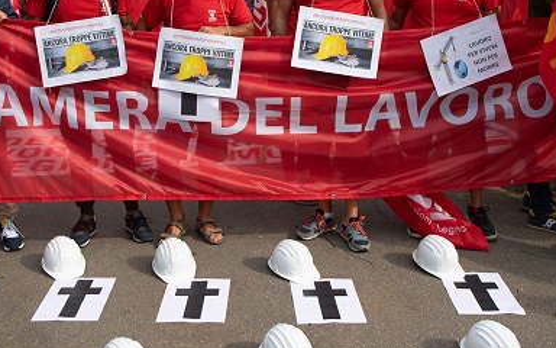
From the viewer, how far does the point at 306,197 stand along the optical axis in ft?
17.3

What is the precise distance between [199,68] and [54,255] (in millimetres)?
1540

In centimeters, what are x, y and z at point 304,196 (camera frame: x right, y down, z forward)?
(19, 16, 527)

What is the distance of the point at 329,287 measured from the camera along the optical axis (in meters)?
4.56

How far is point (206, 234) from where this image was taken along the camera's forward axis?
5309 mm

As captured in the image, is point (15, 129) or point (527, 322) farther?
point (15, 129)

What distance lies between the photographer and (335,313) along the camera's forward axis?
4.25 meters

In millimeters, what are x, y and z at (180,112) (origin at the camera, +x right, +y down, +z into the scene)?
(-671, -422, 5092)

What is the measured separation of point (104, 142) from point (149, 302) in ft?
4.20

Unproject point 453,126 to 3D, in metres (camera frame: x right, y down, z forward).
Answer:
(1.22, -0.33, 5.25)

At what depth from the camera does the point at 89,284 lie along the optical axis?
4.60 metres

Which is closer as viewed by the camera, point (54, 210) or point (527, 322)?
point (527, 322)

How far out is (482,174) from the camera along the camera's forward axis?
5.31 metres

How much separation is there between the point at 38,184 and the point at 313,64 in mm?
2066

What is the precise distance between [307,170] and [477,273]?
4.34ft

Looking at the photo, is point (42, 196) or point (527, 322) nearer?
point (527, 322)

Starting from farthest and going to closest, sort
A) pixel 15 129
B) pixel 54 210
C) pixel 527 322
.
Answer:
pixel 54 210
pixel 15 129
pixel 527 322

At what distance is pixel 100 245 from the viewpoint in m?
5.27

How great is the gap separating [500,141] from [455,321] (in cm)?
160

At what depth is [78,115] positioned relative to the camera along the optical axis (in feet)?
16.6

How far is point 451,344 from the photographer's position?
3.96m

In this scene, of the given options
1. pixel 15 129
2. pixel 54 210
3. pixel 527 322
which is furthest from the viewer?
pixel 54 210

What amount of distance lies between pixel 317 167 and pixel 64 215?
213 cm
